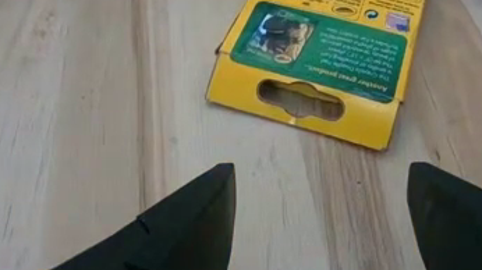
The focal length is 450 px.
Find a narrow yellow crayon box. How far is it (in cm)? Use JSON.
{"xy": [318, 42], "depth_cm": 17.3}
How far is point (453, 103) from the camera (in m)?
0.17
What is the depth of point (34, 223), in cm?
14.1
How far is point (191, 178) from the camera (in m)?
0.15
